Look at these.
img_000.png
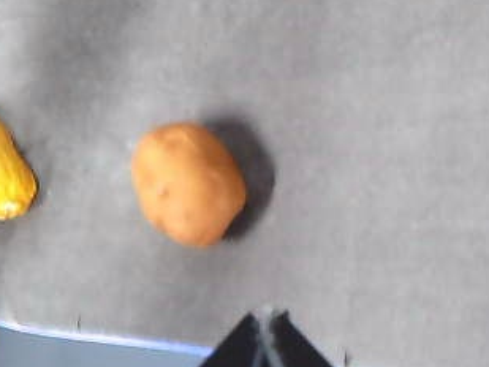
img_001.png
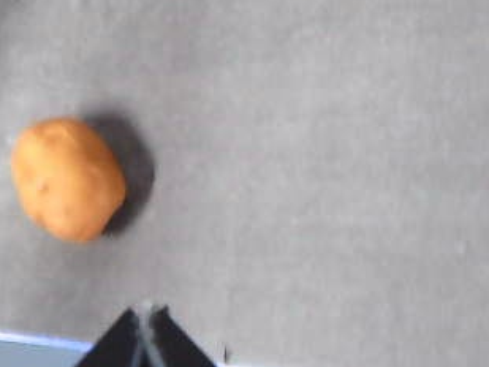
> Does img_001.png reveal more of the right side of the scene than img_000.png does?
yes
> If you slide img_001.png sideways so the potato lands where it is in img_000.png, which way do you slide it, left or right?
right
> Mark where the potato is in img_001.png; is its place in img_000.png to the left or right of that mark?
right
